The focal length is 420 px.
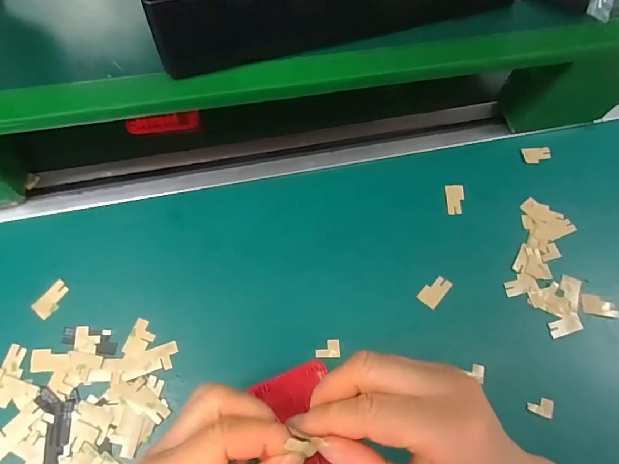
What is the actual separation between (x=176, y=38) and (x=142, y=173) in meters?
0.15

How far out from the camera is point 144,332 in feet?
1.01

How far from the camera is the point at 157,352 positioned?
0.30 meters

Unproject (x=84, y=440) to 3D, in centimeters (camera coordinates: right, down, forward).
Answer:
(-15.0, 13.9, 27.7)

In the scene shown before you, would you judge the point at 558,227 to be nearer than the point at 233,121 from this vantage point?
Yes

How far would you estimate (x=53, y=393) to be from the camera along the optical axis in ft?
0.94

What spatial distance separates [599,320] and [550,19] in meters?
0.23

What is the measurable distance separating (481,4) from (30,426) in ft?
1.37

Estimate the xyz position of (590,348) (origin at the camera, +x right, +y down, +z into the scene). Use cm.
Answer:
(21.6, 9.0, 33.6)

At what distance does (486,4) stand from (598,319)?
0.25m

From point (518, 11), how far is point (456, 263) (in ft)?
0.71

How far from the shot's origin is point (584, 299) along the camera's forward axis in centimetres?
34.9

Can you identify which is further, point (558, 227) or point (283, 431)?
point (558, 227)

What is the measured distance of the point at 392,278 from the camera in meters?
0.46

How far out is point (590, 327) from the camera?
0.34 m

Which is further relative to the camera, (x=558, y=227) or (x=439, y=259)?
(x=439, y=259)

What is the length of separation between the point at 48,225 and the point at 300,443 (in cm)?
42.6

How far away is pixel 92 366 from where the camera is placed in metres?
0.29

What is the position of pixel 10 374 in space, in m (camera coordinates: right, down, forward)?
(-0.209, 0.099, 0.286)

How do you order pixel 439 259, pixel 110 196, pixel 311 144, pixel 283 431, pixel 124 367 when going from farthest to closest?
pixel 439 259
pixel 311 144
pixel 110 196
pixel 124 367
pixel 283 431

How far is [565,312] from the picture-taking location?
0.34 metres

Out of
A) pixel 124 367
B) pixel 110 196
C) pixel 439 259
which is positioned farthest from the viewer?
pixel 439 259

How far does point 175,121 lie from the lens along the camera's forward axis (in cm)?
36.6
